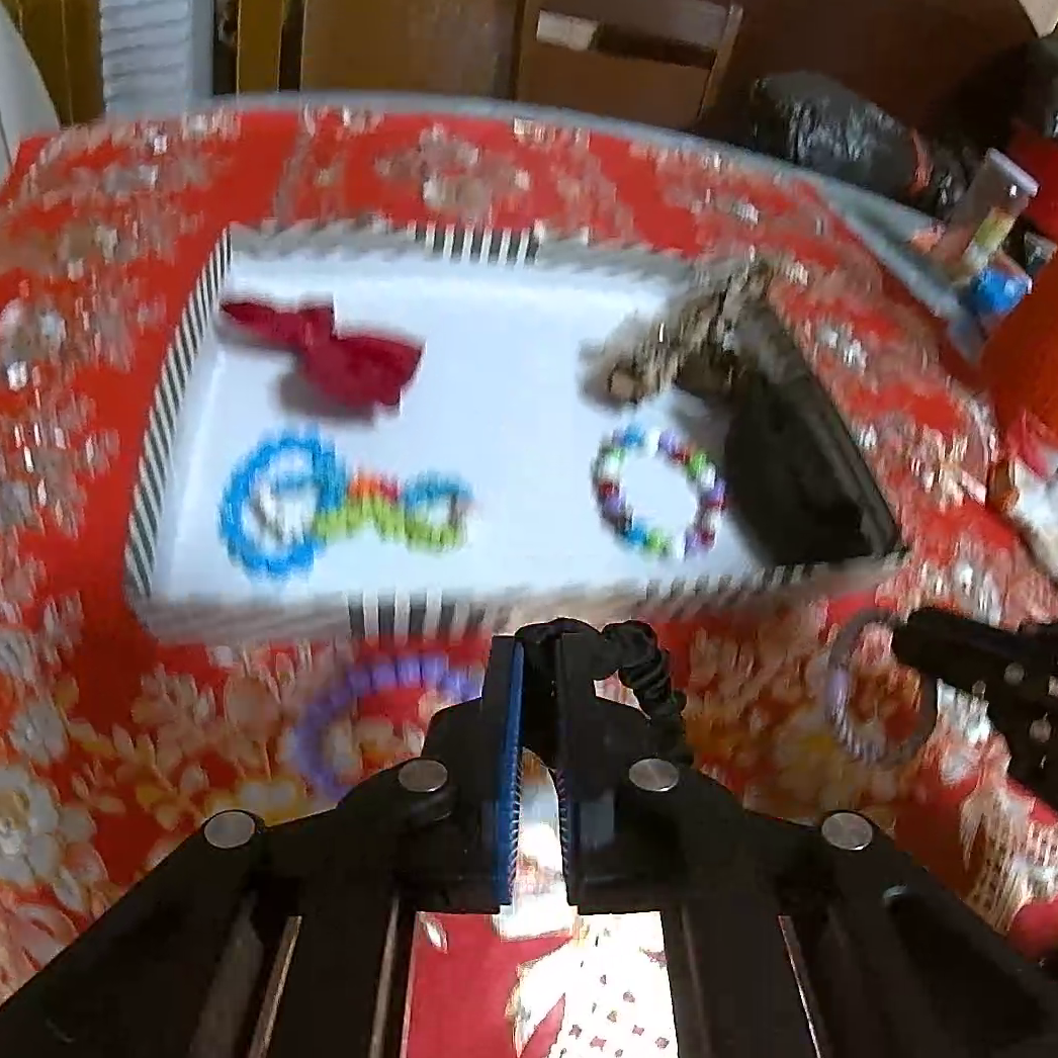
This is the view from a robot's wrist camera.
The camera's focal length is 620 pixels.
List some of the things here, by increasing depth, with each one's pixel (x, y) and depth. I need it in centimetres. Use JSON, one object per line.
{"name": "white striped box", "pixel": [382, 615], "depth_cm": 19.8}
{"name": "blue beaded bracelet", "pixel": [255, 531], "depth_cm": 23.1}
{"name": "colorful beaded bracelet", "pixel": [292, 497], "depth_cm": 24.4}
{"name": "red hair bow", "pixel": [365, 371], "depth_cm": 25.9}
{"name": "black pouch", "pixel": [800, 486], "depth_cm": 26.6}
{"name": "colorful beaded bracelet", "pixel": [700, 470], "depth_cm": 30.1}
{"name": "clear plastic jar", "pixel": [1000, 190], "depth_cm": 48.7}

